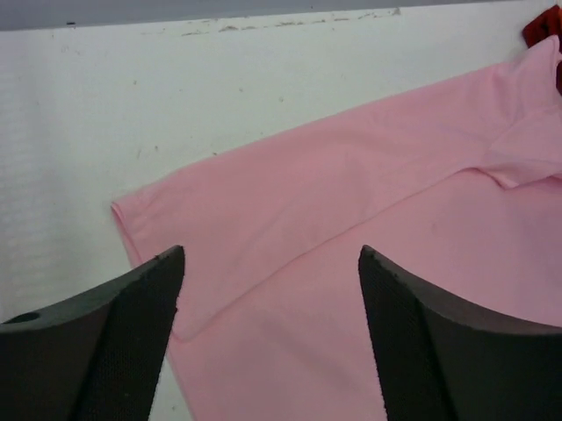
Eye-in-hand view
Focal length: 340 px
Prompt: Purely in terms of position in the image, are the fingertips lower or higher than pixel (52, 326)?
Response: higher

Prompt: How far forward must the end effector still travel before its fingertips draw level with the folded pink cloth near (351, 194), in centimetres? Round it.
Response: 17 cm

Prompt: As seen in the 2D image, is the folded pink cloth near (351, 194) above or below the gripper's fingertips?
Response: above

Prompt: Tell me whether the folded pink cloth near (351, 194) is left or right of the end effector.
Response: right

